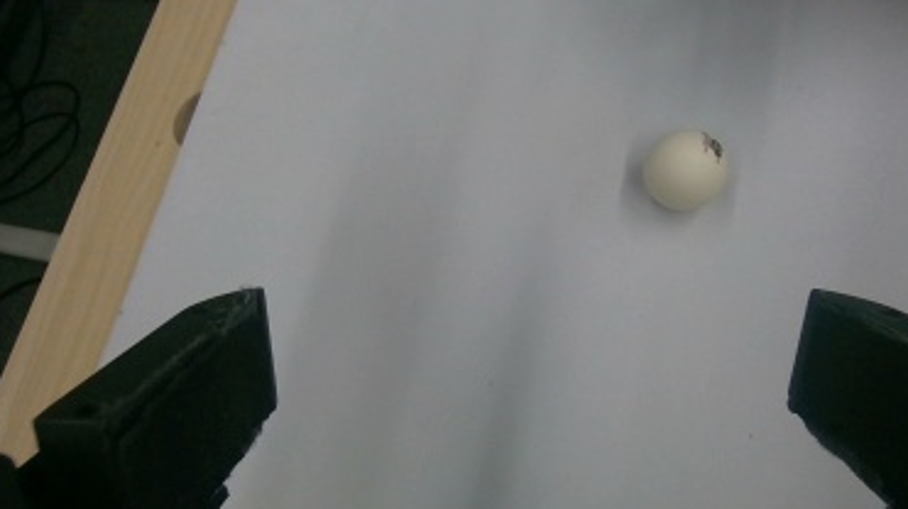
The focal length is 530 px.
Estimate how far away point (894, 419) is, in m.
0.066
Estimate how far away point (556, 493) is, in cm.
26.3
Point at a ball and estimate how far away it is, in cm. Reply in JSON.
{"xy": [688, 170], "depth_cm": 25.4}
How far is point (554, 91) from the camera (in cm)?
32.1
